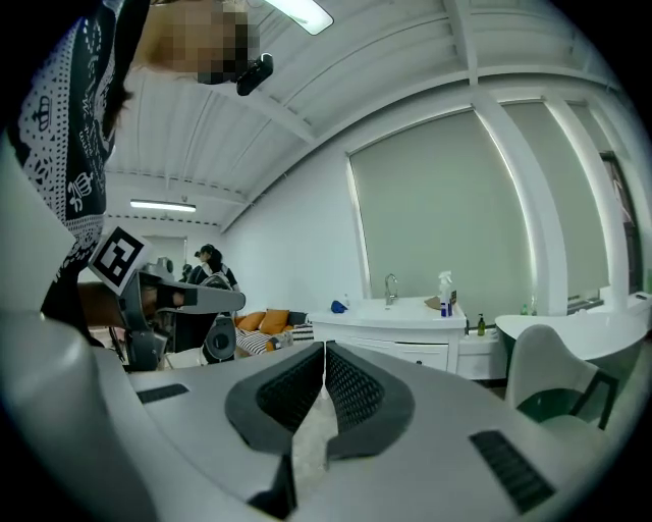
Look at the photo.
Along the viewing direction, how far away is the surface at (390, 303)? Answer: 119.1 centimeters.
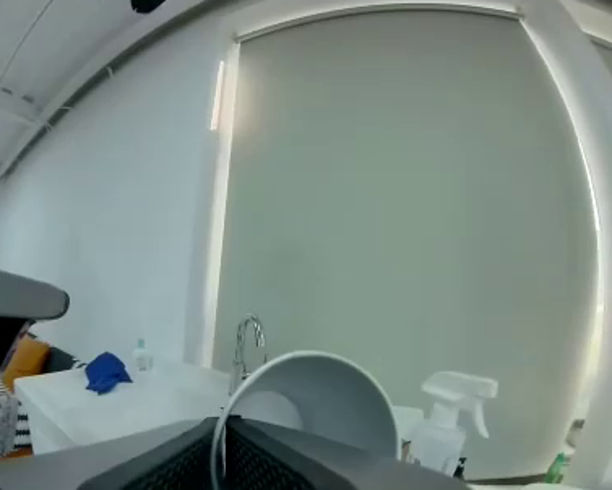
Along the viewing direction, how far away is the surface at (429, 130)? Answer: 93.6 centimeters.
